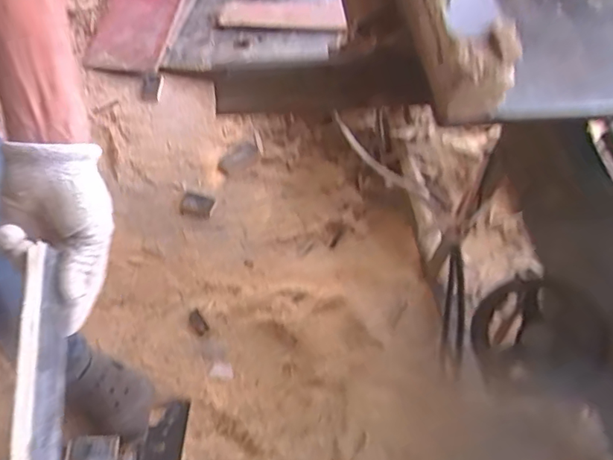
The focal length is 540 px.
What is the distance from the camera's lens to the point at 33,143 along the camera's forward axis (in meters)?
0.41

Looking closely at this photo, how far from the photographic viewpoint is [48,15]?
40.0 centimetres

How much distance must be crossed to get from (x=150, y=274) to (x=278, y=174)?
424 mm

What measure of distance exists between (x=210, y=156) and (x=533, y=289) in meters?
1.04

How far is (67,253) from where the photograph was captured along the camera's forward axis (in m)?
0.42

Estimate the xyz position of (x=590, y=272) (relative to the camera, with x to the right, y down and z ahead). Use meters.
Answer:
(0.299, 0.044, 0.588)

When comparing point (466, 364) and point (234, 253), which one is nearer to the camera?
point (466, 364)

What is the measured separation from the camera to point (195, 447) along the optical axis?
1.02m

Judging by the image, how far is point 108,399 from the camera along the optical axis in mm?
1013

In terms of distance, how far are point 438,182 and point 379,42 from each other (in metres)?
0.63

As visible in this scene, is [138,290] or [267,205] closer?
[138,290]

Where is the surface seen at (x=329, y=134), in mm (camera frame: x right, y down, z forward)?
(62, -258, 1446)

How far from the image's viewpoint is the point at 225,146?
1.47 m

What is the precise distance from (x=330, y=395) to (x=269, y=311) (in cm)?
24.5

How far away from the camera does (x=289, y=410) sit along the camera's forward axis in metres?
1.02

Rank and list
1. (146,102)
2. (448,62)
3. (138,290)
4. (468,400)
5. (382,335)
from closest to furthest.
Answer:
1. (448,62)
2. (468,400)
3. (382,335)
4. (138,290)
5. (146,102)

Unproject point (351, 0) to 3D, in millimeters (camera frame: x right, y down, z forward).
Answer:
(61, -313, 725)

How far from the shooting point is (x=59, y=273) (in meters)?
0.42

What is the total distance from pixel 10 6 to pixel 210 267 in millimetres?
914

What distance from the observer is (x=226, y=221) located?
133.7 centimetres

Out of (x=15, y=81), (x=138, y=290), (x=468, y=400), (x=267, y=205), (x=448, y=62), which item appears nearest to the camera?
(x=15, y=81)

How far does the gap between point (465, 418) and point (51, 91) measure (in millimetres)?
853

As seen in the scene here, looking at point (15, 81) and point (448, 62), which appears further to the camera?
point (448, 62)
